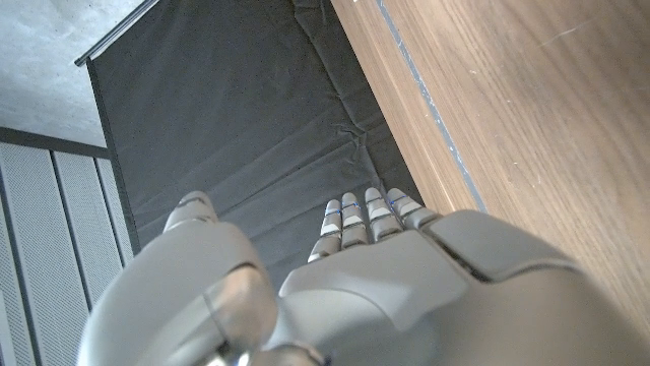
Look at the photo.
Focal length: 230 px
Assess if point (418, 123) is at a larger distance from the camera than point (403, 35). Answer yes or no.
Yes.

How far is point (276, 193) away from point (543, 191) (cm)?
53.8

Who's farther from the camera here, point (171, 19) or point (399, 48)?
point (171, 19)

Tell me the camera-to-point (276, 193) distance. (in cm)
62.7

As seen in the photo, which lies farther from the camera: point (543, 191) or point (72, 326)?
point (72, 326)

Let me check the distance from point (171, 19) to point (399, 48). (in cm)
85.9

